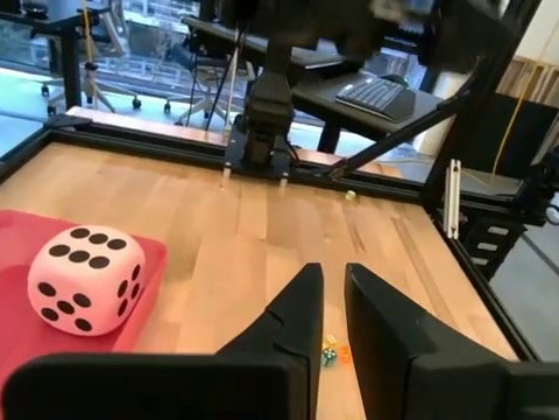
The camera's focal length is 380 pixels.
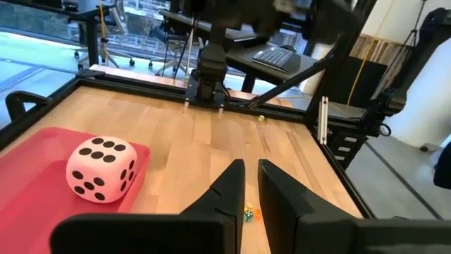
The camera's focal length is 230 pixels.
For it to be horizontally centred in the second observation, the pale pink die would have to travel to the right.
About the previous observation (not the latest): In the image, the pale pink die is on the left.
